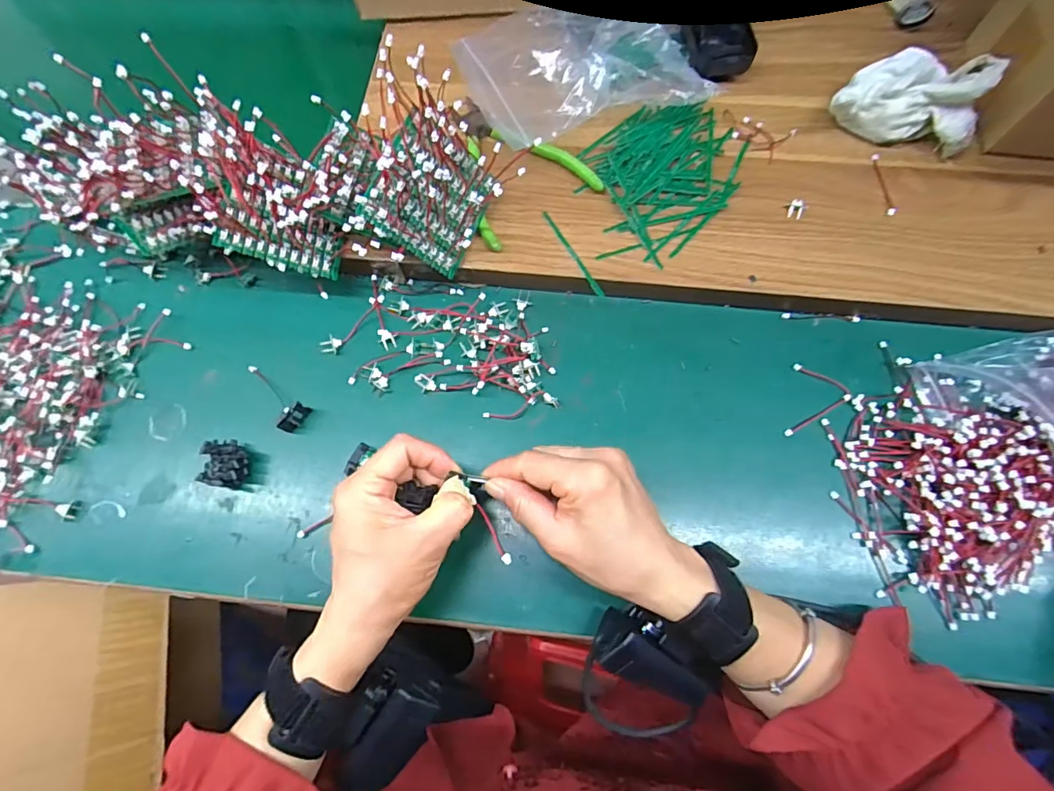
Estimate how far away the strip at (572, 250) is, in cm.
38.7
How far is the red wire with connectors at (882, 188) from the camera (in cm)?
39.5
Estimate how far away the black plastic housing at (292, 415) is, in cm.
37.5
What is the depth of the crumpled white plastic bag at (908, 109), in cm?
38.5
